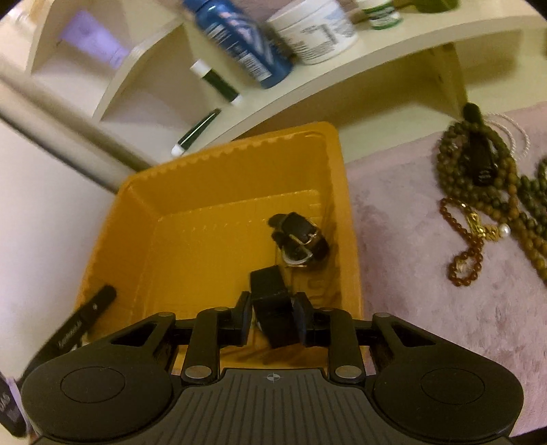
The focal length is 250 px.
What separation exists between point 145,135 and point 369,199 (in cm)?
27.3

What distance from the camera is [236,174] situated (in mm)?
264

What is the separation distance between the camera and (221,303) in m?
0.239

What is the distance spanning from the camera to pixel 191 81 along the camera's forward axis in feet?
0.911

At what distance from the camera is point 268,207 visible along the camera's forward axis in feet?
0.904

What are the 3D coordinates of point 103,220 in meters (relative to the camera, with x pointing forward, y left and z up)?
(0.410, 0.318, 0.029)

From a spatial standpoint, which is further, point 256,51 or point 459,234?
point 256,51

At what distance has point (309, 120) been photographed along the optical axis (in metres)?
0.313

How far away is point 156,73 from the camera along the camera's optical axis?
0.262 m

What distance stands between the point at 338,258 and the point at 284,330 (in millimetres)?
65

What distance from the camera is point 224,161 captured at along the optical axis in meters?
0.253

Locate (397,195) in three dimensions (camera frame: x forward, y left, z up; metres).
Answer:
(0.194, -0.104, 0.034)

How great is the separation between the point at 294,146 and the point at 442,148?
0.441ft

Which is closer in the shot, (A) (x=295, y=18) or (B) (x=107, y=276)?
(A) (x=295, y=18)

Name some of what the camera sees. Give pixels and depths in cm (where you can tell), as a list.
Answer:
- ribbed orange plastic tray (191, 246): 29.1 cm
- black strap watch (273, 308): 17.0 cm
- brown bead strands (478, 191)

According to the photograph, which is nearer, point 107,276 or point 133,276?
point 107,276

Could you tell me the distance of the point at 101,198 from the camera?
1.348ft

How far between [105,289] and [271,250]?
0.186 meters
